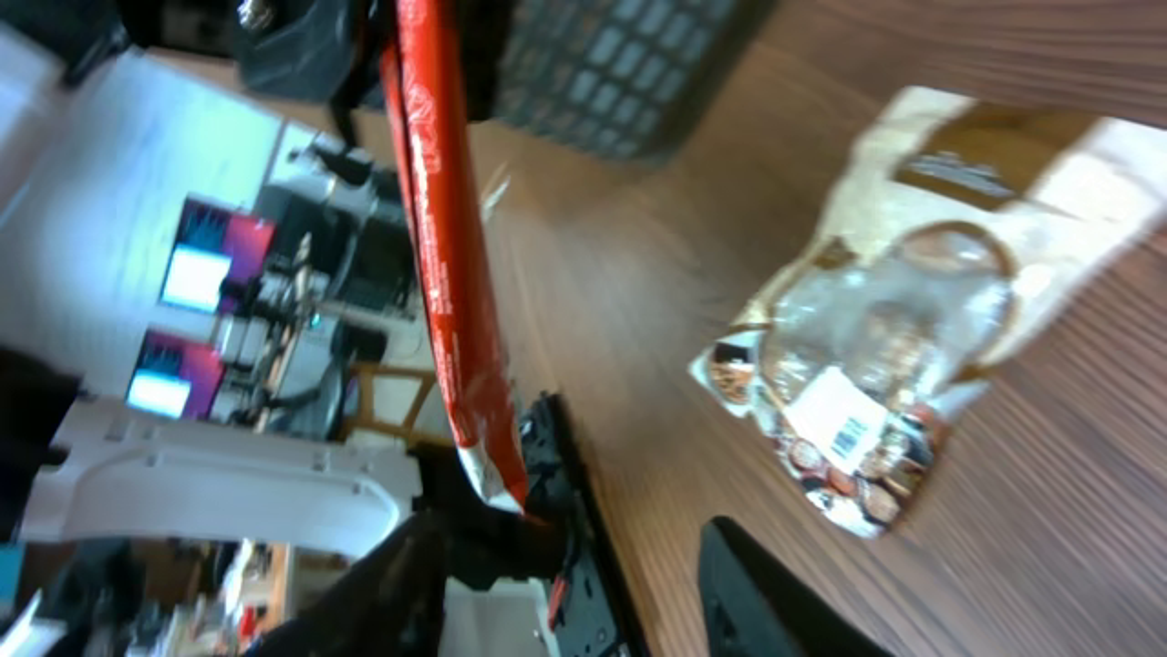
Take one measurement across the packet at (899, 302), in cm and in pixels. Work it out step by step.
Actual span ≈ 21.9 cm
Endpoints: (773, 447), (1066, 112)
Span in pixels = √((1066 − 773)² + (447 − 112)²) = 445 px
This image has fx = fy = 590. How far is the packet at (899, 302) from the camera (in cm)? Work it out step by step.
Depth = focal length × actual span ÷ span in pixels = 590 × 21.9 ÷ 445 = 29.0 cm
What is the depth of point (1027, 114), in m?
0.29
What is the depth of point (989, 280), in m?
0.27
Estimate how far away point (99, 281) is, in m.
3.36
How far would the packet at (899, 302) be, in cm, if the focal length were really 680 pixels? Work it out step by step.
Depth = focal length × actual span ÷ span in pixels = 680 × 21.9 ÷ 445 = 33.5 cm
